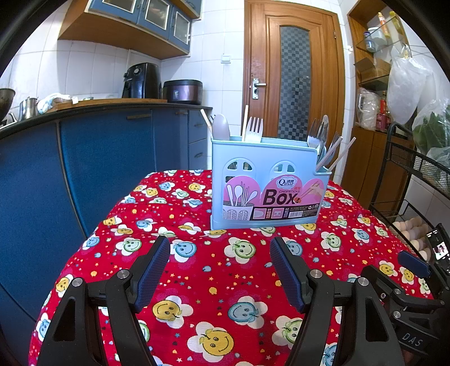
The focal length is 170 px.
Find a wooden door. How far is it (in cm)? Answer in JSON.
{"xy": [295, 70], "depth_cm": 103.7}
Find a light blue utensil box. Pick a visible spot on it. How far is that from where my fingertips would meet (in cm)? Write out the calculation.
Where the fingertips would meet: at (221, 238), depth ≈ 13.1 cm
Light blue utensil box: at (267, 180), depth ≈ 22.3 cm
Forward = object depth − fingertip depth = 22.3 − 13.1 = 9.2 cm
Right of the fingertips ≈ 6.1 cm
Down from the fingertips ≈ -5.1 cm
Total distance = √(forward² + right² + down²) = √(9.2² + 6.1² + (-5.1)²) = 12.2 cm
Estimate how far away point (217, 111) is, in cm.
136.1
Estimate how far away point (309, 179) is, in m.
0.231
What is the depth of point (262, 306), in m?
0.143
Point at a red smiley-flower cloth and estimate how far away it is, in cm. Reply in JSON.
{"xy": [213, 270], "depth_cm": 18.8}
